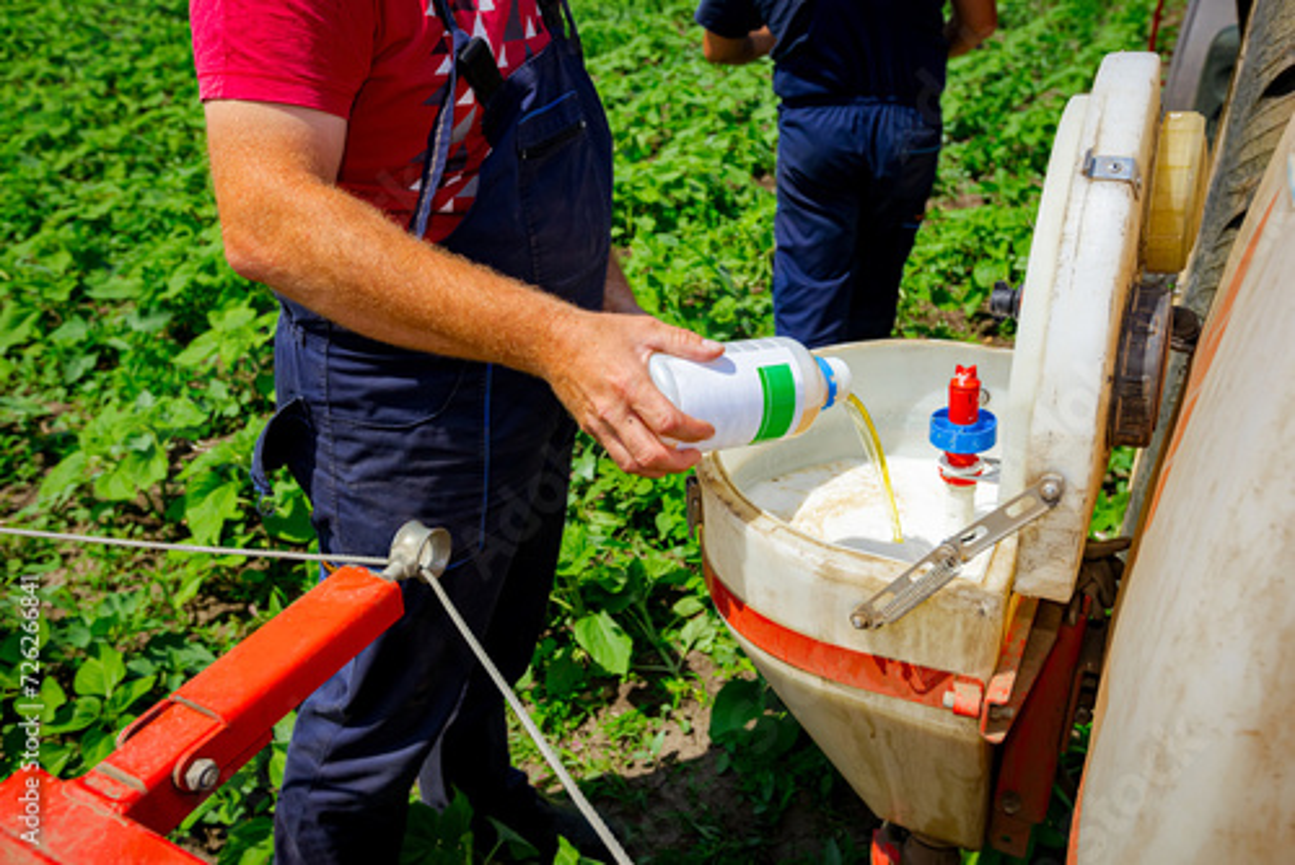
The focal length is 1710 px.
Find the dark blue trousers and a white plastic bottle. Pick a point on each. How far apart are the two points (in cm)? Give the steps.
Dark blue trousers: pixel (848, 216), depth ≈ 368.9 cm
White plastic bottle: pixel (752, 389), depth ≈ 206.1 cm
Gap in the image plane ≈ 51.6 cm
Depth gap = 368.9 − 206.1 = 162.8 cm
Straight-line distance = √(gap in the image plane² + depth gap²) = √(51.6² + 162.8²) = 170.8 cm
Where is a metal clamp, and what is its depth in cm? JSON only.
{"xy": [957, 555], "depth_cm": 188.0}
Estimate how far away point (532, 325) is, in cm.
200.1
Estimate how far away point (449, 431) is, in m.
2.259
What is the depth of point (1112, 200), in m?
1.784
